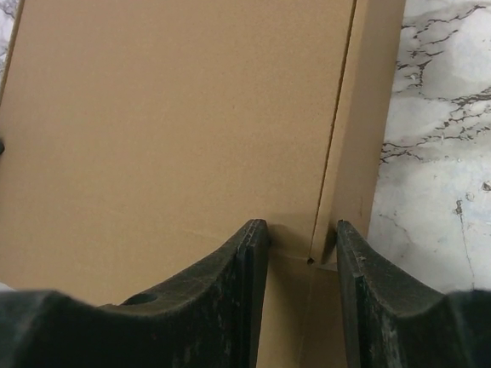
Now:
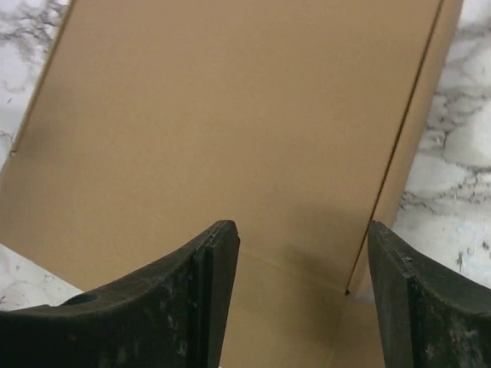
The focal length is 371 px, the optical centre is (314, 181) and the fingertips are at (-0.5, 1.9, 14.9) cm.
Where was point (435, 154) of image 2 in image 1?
[412, 94]
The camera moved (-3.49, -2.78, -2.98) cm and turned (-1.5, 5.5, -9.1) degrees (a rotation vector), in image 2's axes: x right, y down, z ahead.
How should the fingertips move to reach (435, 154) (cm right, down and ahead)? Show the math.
Match in image 1: (412, 94)
Lens distortion: small
Corrected for the turn = (412, 94) rotated by (1.5, -5.5, 9.1) degrees = (388, 99)
Shift in y = 99 − 154 = -55 px
Pixels from centre = 99 − 181 = -82 px
Depth = (focal length × move down − pixels from centre × move ahead) / shift = (371 × (-2.78) − (-82) × (-2.98)) / (-55) = (-1031.38 − 244.36) / (-55) = -1275.74 / (-55) = 23.2 cm
Right of the camera = (x − centre x) × depth / focal length = (435 − 314) × 23.2 / 371 = 7.6 cm
Down from the camera = (y − centre y) × depth / focal length = (154 − 181) × 23.2 / 371 = -1.7 cm
Offset = (right, down, depth) − fingertips = (7.6, -1.7, 23.2) − (-0.5, 1.9, 14.9) = (8.1, -3.6, 8.3) cm
Would closing now pinch that exact spot? no
